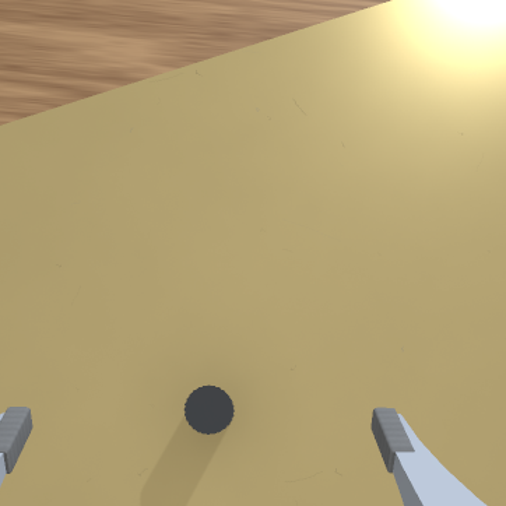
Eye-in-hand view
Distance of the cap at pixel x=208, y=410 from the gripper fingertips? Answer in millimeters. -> 94 millimeters
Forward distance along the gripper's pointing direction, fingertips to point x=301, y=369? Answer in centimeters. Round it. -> 12 centimeters
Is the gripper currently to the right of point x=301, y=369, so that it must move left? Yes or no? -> no
